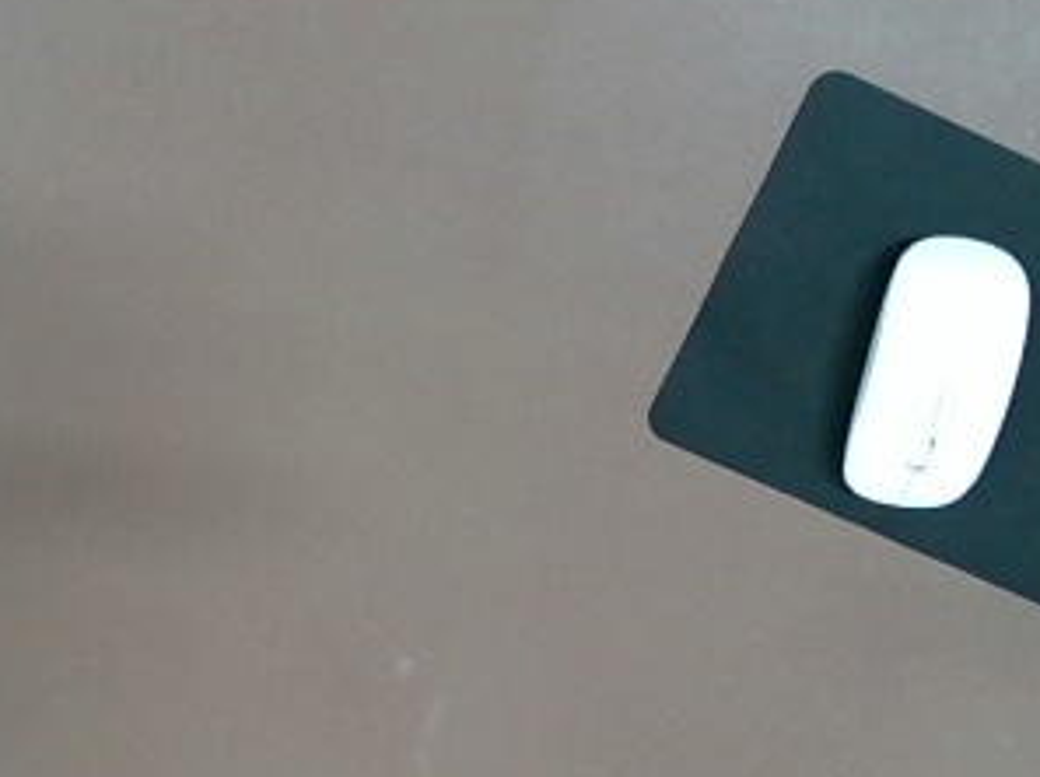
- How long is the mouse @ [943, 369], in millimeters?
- It's about 109 mm long.
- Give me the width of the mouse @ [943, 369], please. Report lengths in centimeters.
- My estimate is 6.1 cm.
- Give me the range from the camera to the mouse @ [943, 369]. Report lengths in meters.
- Its depth is about 0.532 m.
